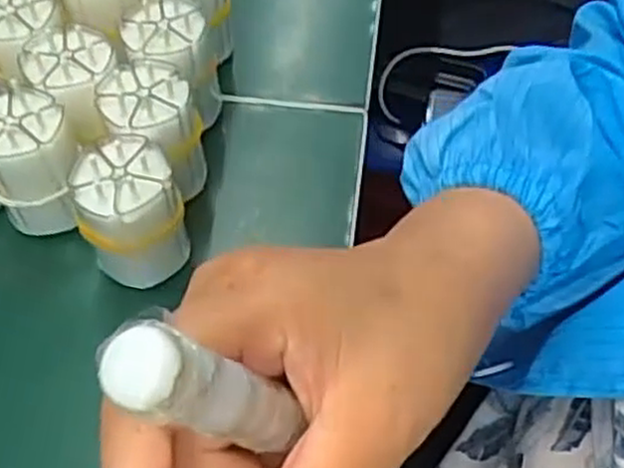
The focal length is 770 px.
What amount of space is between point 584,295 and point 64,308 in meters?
0.238

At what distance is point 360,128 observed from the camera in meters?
0.401

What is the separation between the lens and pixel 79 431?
38.3cm

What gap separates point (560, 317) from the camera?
314 millimetres

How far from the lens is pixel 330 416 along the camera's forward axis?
190mm

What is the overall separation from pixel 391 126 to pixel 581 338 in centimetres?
48.0

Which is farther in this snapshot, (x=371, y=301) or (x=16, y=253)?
(x=16, y=253)

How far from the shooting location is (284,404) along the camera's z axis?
19.1cm

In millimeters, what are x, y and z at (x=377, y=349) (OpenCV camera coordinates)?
(17, 29, 198)

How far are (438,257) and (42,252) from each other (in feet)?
0.691

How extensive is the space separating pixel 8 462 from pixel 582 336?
0.273 meters

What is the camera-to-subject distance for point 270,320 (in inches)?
7.36

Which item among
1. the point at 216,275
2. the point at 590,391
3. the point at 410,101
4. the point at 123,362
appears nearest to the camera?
the point at 123,362

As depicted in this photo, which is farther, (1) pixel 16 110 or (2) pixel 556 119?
(1) pixel 16 110

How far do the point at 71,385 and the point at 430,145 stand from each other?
0.211 m

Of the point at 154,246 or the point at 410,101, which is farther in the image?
the point at 410,101

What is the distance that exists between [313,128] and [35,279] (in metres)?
0.156

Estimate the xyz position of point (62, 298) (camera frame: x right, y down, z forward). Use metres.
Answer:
(-0.120, 0.031, 0.373)

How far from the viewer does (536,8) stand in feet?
2.571

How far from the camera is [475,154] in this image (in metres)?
0.289

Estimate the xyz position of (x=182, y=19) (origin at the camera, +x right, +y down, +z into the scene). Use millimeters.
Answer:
(-57, -94, 342)

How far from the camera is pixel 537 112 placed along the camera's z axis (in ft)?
0.904

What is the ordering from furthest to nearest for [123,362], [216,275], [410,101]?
[410,101] > [216,275] > [123,362]
